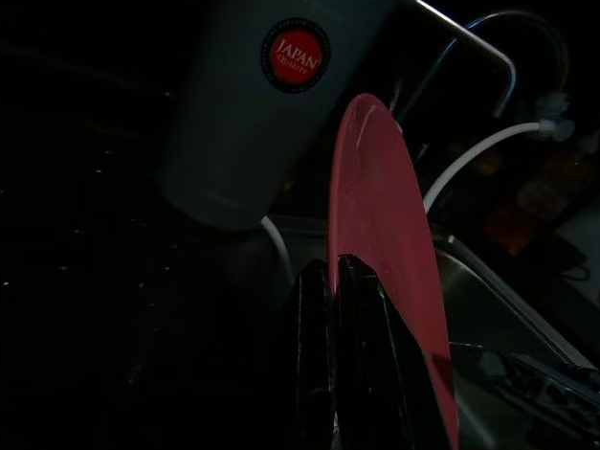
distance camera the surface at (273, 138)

The surface at (273, 138) sits 30.9 centimeters from the camera.

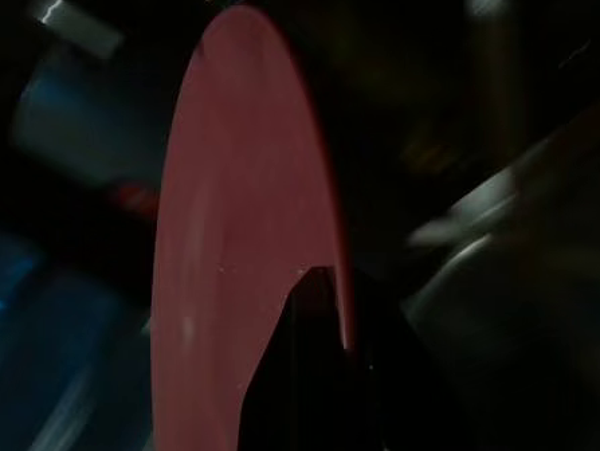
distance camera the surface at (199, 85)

The surface at (199, 85) sits 19.9 centimeters from the camera.

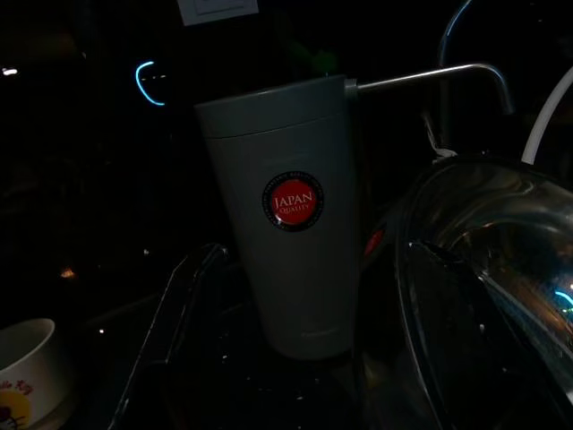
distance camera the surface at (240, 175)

The surface at (240, 175) sits 29.1 centimeters from the camera.

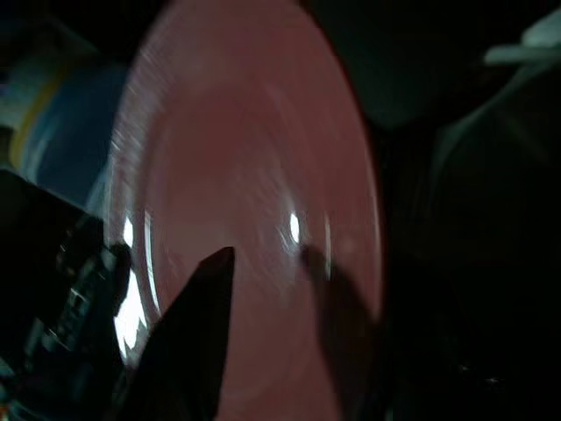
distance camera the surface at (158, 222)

The surface at (158, 222) sits 21.7 centimeters from the camera.

